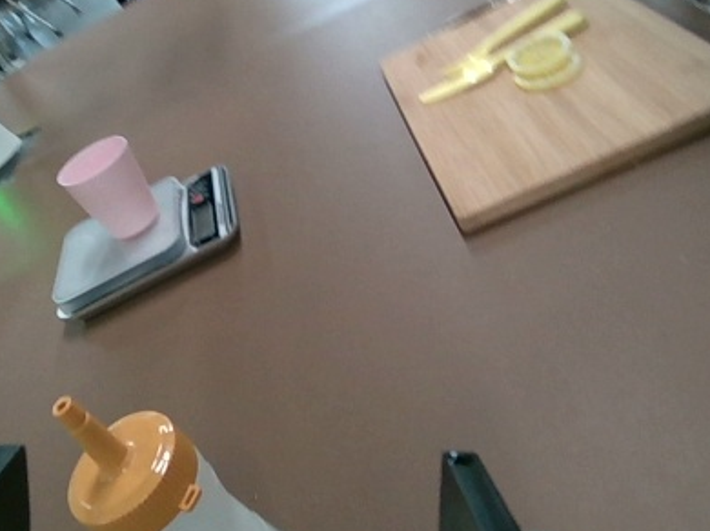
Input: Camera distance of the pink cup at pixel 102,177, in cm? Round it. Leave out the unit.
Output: 66
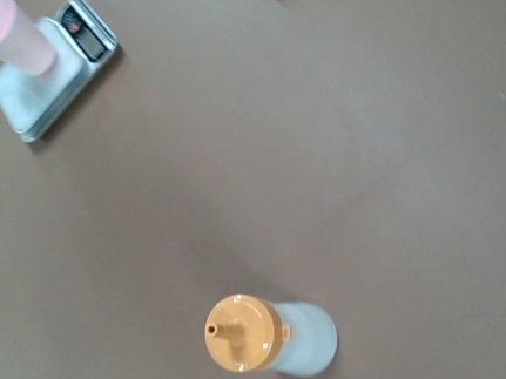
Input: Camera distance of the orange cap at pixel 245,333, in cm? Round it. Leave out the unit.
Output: 31
